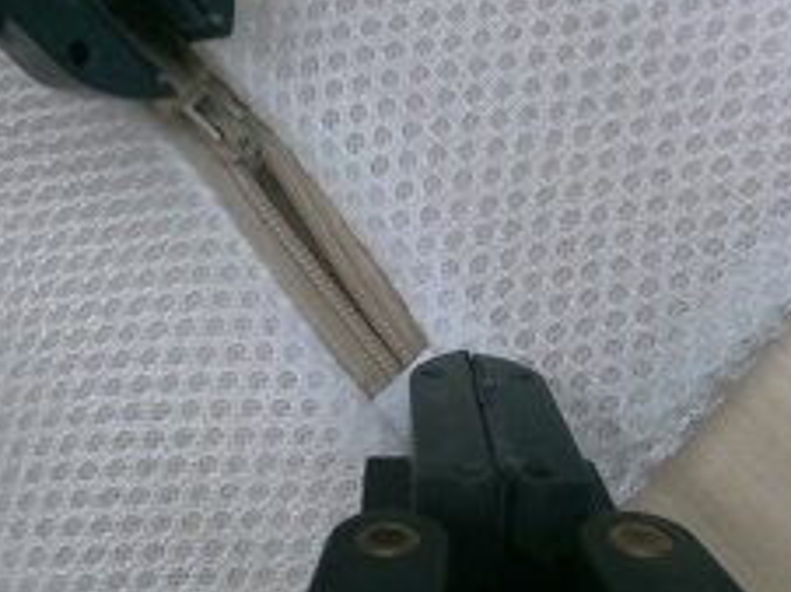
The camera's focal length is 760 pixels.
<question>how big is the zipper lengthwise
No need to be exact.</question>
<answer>around 6cm</answer>
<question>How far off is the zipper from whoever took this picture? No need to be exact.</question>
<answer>around 12cm</answer>
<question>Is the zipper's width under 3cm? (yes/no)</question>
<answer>yes</answer>
